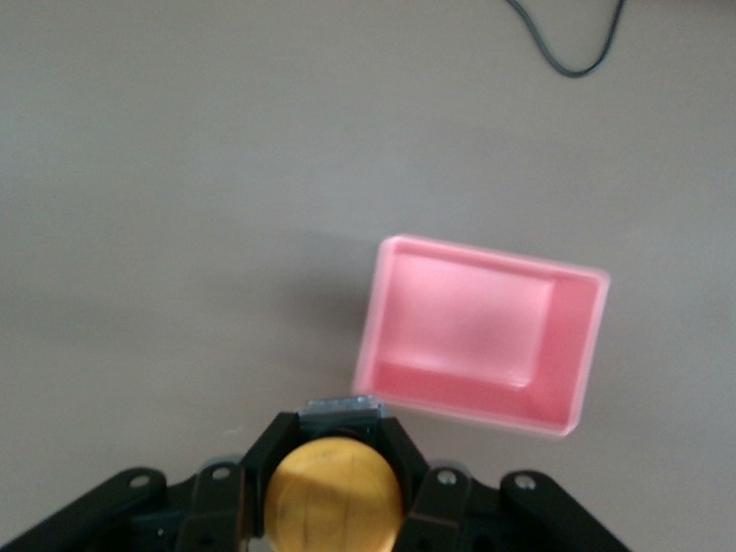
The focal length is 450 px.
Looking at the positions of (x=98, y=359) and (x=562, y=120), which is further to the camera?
(x=98, y=359)

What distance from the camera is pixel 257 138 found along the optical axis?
0.35 metres

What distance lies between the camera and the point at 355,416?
151mm

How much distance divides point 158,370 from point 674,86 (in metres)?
0.47

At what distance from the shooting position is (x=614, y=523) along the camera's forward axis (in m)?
0.36

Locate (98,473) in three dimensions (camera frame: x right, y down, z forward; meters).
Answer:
(-0.233, 0.167, 0.376)

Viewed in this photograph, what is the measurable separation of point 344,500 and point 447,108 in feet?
0.99

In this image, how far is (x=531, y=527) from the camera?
9.6 cm

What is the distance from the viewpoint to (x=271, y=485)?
4.87 inches

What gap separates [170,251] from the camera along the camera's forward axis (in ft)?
1.18

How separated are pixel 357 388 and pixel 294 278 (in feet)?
0.34

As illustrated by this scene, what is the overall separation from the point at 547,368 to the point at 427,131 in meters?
0.20

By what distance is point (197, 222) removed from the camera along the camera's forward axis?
35.7 centimetres

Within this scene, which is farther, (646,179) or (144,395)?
(144,395)

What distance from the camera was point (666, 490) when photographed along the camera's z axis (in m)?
0.36

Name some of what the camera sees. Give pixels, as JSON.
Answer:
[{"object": "black cable", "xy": [575, 75]}]

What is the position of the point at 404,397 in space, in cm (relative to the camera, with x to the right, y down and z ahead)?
(2.2, 8.1, 30.0)
